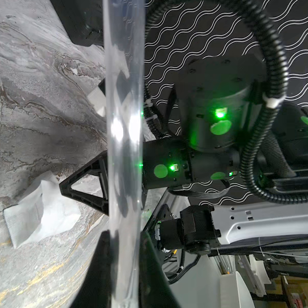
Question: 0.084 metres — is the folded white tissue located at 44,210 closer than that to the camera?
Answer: no

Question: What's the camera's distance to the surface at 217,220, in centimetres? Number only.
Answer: 39.0

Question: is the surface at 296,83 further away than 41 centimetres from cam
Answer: yes

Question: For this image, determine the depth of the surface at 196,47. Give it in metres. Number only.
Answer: 0.597

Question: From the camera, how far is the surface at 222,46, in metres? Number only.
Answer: 0.572

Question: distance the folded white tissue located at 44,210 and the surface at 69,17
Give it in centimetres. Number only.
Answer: 43.7

